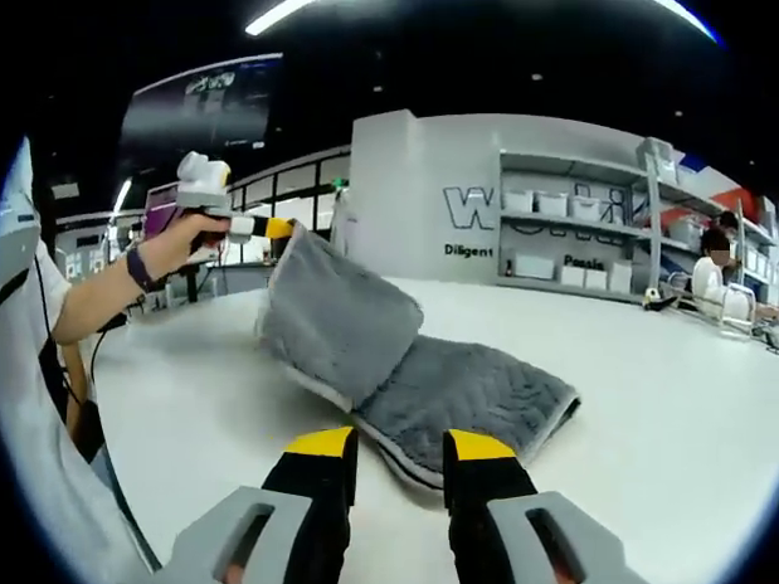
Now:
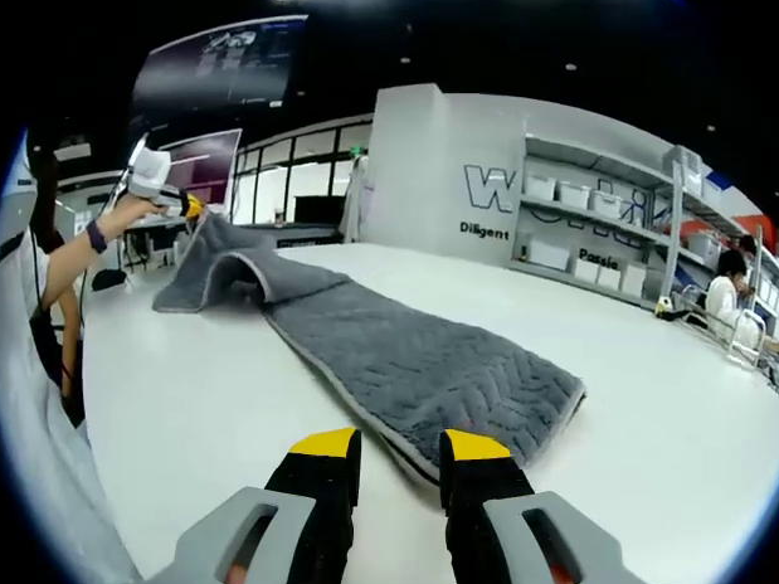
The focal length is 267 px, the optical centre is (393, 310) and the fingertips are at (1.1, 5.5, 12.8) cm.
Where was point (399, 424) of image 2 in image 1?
[392, 429]
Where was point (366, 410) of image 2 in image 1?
[362, 420]
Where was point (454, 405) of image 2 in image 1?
[440, 413]
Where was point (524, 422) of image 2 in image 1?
[508, 427]
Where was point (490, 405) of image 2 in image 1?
[475, 413]
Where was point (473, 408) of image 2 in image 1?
[458, 415]
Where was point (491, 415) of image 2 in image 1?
[475, 421]
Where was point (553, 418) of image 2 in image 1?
[539, 423]
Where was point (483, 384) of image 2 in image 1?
[471, 394]
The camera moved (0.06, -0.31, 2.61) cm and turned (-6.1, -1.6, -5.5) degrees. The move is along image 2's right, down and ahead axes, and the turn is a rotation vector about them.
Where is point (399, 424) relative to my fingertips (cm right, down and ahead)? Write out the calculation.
In image 1: (392, 429)
Lens distortion: too large to triangulate
Estimated depth ~ 13.9 cm
Right of the camera ~ 0.3 cm
Down from the camera ~ 6.4 cm
Offset = (right, down, depth) - fingertips = (0.3, 6.4, 13.9) - (1.1, 5.5, 12.8) = (-0.8, 0.9, 1.1) cm
Would closing now pinch that exact spot? maybe
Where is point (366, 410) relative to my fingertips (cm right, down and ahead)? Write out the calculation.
In image 1: (362, 420)
Lens distortion: too large to triangulate
Estimated depth ~ 15.3 cm
Right of the camera ~ -1.6 cm
Down from the camera ~ 6.1 cm
Offset = (right, down, depth) - fingertips = (-1.6, 6.1, 15.3) - (1.1, 5.5, 12.8) = (-2.7, 0.6, 2.5) cm
Would closing now pinch that exact spot? no
